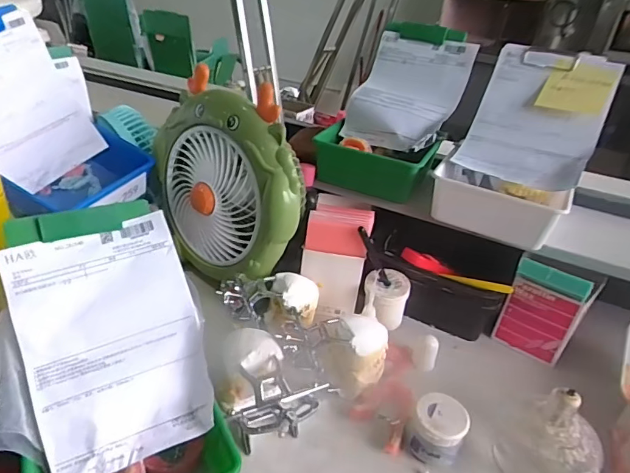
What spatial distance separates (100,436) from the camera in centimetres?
36.9

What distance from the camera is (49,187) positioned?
0.619 meters

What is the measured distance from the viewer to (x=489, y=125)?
0.608 meters

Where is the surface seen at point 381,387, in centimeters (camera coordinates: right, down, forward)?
(7.5, 17.0, 52.3)

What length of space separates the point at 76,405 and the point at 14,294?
0.361 feet

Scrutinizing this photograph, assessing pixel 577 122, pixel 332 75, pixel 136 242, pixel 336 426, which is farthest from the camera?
pixel 332 75

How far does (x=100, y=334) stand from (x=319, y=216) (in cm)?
27.4

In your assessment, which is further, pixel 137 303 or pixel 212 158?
pixel 212 158

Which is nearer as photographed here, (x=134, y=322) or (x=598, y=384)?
(x=134, y=322)

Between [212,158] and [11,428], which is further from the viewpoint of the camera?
[212,158]

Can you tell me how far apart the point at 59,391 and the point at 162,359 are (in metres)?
0.085

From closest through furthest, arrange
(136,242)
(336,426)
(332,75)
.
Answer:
(136,242) → (336,426) → (332,75)

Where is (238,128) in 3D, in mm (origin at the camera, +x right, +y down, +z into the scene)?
(-89, -126, 532)

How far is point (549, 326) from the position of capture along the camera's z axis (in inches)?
22.60

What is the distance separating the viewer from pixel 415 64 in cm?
68.3

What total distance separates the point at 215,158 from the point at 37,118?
268 mm

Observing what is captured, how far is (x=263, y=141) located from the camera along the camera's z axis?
0.523m

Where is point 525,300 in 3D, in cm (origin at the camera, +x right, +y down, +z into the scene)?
(25.4, 7.8, 57.6)

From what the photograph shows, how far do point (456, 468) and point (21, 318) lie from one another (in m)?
0.422

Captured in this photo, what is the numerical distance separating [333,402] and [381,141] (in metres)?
0.356

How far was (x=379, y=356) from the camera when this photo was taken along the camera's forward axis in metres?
0.511

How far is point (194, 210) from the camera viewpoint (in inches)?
23.90

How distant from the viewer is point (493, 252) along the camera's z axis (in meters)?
0.626
